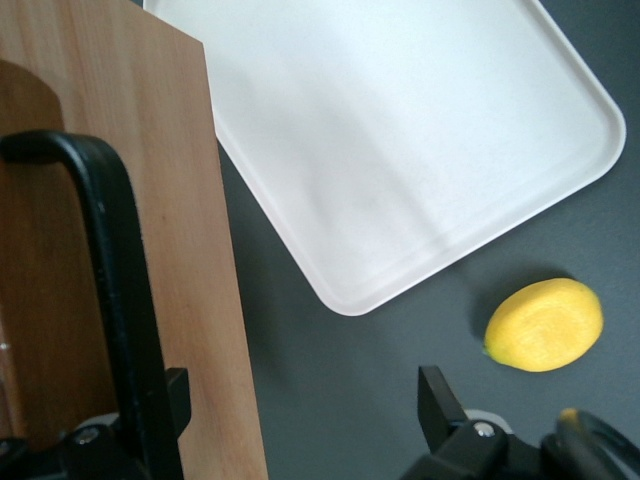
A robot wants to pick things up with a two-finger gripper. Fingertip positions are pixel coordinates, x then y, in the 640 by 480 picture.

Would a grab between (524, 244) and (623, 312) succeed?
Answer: No

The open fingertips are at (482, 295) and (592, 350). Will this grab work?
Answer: Yes

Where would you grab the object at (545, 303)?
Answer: [[499, 276], [576, 363]]

